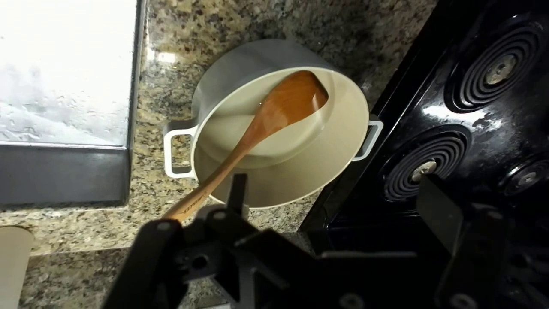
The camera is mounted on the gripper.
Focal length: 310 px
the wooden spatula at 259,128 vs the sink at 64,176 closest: wooden spatula
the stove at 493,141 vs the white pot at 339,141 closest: white pot
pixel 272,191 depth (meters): 0.497
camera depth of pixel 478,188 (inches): 32.0
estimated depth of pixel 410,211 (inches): 30.3
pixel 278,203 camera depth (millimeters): 479
